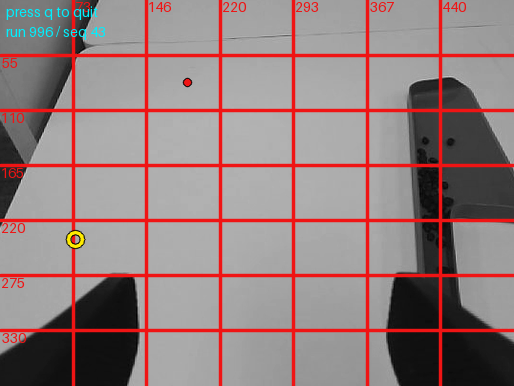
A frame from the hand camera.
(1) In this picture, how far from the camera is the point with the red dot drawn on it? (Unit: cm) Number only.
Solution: 60.9
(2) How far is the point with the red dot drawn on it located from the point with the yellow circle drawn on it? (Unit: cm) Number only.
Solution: 25.5
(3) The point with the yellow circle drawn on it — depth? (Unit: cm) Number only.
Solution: 45.8
